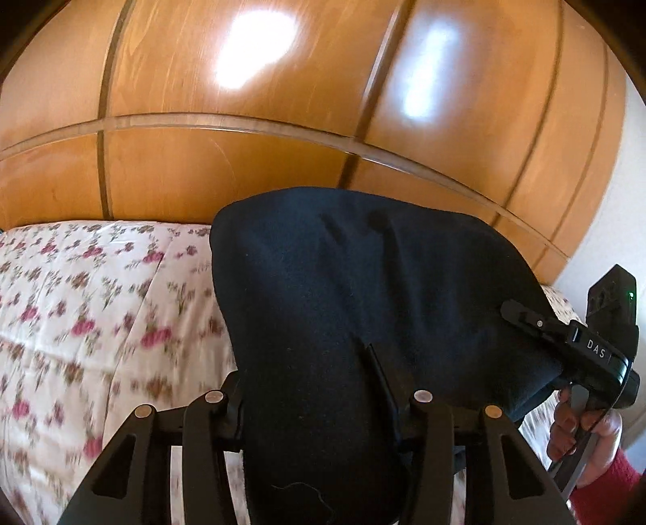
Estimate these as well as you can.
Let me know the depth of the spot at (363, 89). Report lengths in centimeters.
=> 25cm.
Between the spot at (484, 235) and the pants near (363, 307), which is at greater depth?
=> Farther: the spot at (484, 235)
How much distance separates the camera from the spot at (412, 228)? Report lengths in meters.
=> It's 0.18m away.
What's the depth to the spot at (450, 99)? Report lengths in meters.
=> The camera is 0.27m from the spot at (450, 99).
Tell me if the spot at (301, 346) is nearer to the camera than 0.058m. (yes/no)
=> no
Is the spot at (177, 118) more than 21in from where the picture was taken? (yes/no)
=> no
